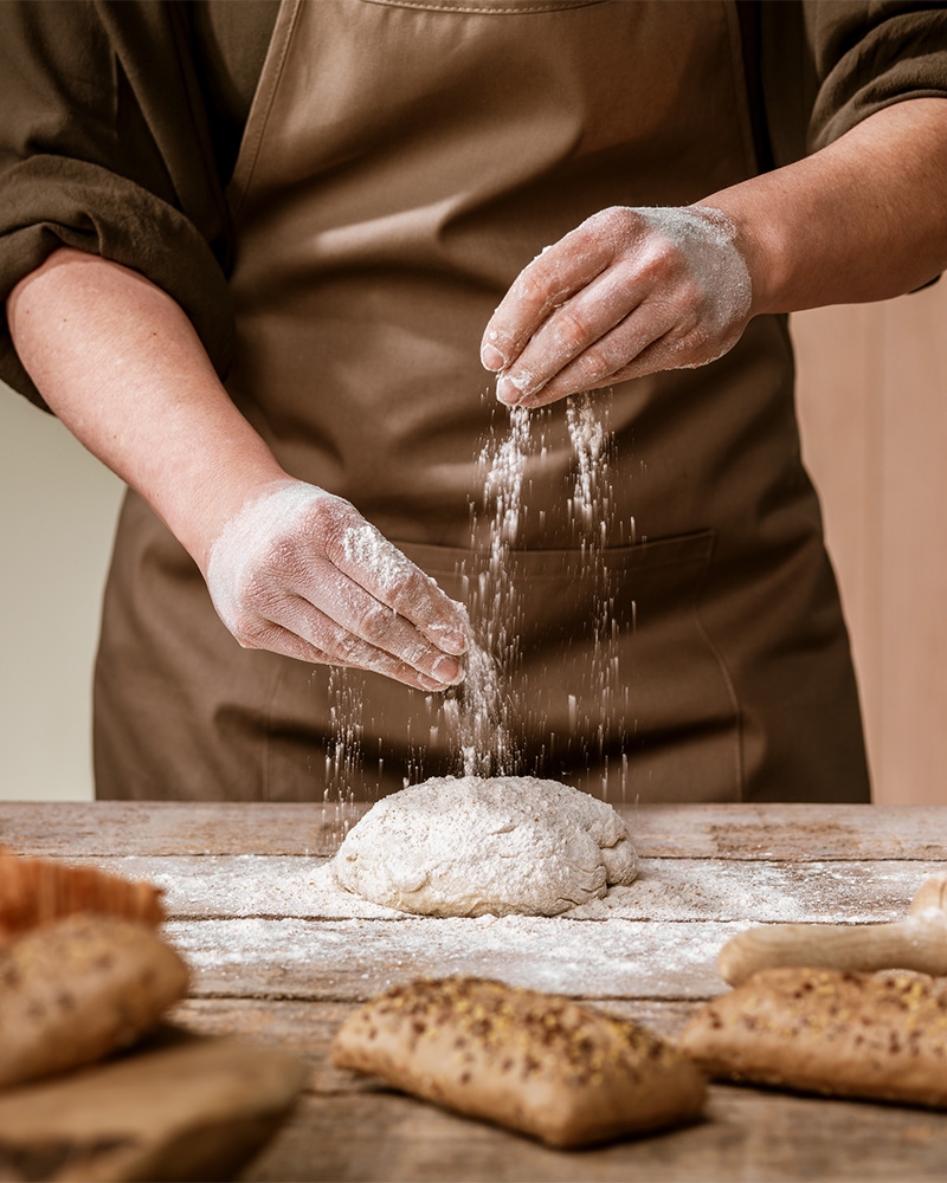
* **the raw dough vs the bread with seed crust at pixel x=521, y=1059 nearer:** bread with seed crust
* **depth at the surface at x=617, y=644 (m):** 1.33
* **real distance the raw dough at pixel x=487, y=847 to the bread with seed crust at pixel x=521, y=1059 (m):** 0.30
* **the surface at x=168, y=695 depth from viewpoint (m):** 1.40
